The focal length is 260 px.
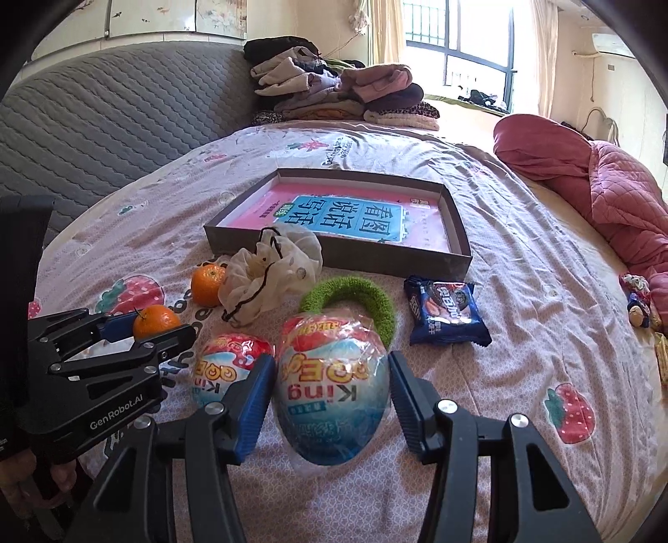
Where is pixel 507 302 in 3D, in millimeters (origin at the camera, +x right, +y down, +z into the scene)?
(175, 10, 211)

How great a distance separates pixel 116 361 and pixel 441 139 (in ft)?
3.313

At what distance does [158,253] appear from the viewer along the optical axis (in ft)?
0.951

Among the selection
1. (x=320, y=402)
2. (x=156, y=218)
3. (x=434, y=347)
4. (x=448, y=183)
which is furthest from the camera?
(x=448, y=183)

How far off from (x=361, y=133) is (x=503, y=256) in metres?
0.704

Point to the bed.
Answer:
(522, 293)

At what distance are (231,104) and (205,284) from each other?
1240 millimetres

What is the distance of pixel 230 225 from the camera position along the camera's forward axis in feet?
1.063

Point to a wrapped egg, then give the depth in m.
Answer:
(332, 386), 0.088 m

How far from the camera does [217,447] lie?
0.060 m

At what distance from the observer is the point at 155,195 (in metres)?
0.432

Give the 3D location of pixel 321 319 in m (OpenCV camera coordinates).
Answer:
(-0.004, 0.012, 0.112)

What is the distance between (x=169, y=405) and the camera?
147mm

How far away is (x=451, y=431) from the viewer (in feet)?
0.204

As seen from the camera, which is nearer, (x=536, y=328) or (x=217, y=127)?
(x=536, y=328)

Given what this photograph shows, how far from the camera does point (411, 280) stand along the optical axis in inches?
8.83

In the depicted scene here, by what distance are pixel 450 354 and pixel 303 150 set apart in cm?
59.5

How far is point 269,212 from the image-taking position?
35.1 centimetres

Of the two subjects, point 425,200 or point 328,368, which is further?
point 425,200
